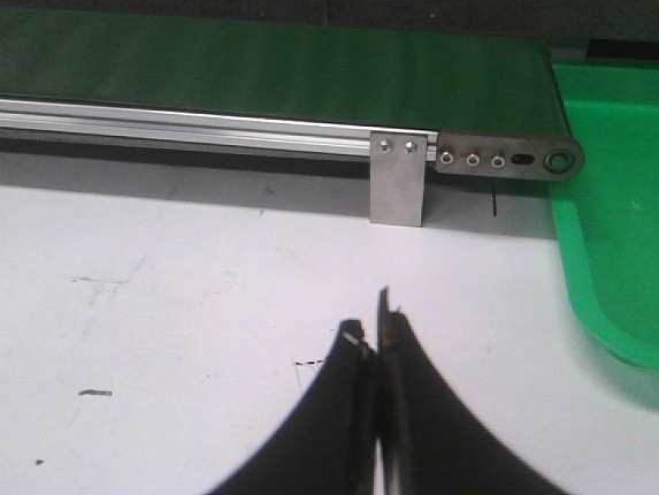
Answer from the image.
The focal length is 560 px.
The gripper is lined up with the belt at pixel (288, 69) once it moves 57 millimeters to the left and 22 millimeters up.
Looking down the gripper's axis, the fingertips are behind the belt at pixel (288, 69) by 297 millimeters.
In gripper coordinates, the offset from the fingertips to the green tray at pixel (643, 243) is 167 millimeters to the right, 74 millimeters down and 224 millimeters forward.
